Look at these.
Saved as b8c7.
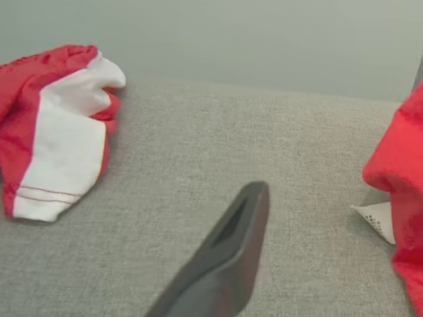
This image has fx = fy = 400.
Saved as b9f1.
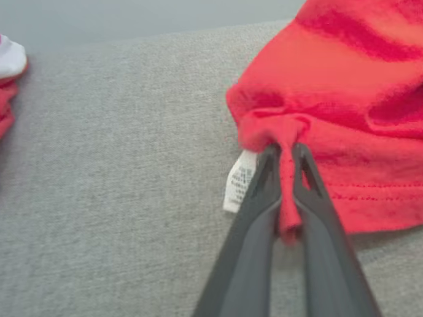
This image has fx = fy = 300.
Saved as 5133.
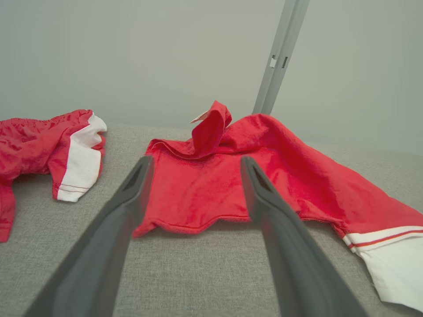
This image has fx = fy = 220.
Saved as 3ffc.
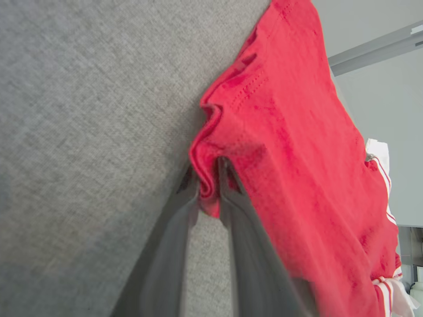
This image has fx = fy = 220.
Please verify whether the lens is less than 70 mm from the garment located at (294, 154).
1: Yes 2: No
2: No
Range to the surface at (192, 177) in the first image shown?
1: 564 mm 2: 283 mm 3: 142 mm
2: 283 mm
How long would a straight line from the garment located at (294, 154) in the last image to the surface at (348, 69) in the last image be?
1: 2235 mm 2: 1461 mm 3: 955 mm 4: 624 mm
4: 624 mm
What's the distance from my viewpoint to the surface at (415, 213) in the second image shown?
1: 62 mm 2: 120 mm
2: 120 mm
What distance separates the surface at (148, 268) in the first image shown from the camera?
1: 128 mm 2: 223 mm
2: 223 mm
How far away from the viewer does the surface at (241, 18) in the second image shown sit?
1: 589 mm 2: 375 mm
1: 589 mm
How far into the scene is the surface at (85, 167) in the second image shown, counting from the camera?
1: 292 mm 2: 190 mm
2: 190 mm
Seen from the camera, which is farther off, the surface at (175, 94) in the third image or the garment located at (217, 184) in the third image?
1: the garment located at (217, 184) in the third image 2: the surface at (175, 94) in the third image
2: the surface at (175, 94) in the third image
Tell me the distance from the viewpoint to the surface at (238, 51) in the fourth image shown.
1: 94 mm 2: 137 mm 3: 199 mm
2: 137 mm
